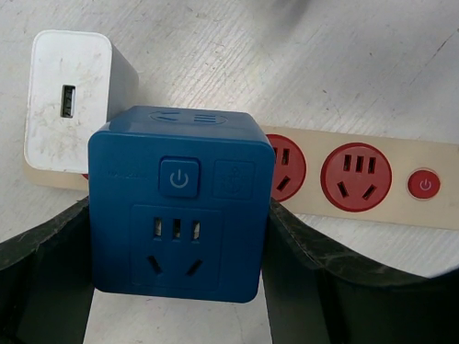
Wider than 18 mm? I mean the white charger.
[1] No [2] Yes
2
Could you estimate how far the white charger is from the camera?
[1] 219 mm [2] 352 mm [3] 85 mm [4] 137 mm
4
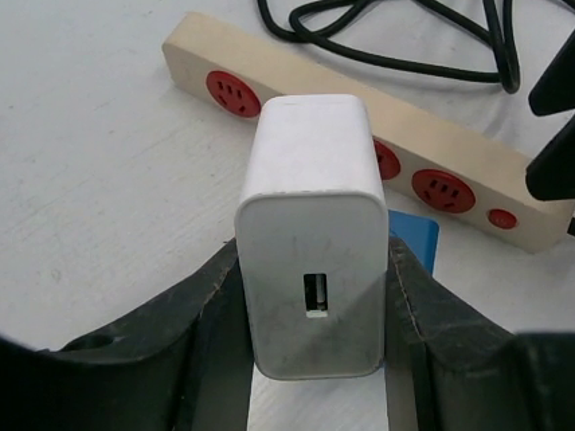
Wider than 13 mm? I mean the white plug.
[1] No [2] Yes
2
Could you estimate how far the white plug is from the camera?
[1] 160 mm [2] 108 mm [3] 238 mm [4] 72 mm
2
